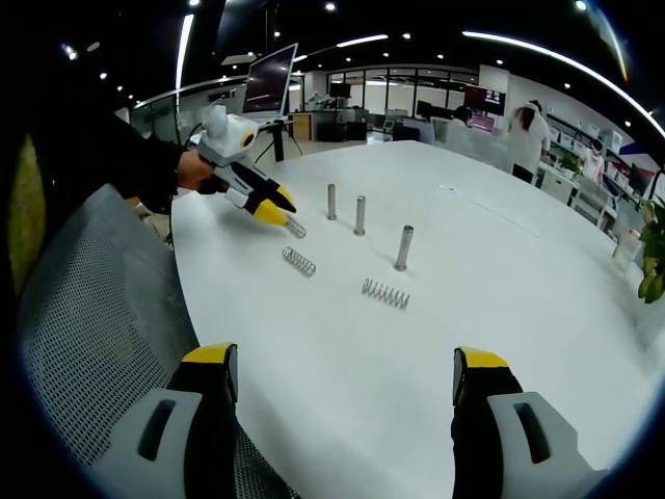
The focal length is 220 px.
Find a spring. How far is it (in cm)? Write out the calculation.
Location: (393, 296)
Endpoints: (362, 285), (408, 303)
Span in pixels = √((408 − 362)² + (303 − 285)²) = 49 px
Physical span ≈ 5.4 cm
Depth = focal length × physical span / span in pixels = 220 × 5.4 / 49 = 24.2 cm
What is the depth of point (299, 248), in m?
0.30
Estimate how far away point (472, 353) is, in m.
0.09
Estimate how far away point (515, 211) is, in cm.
43.4
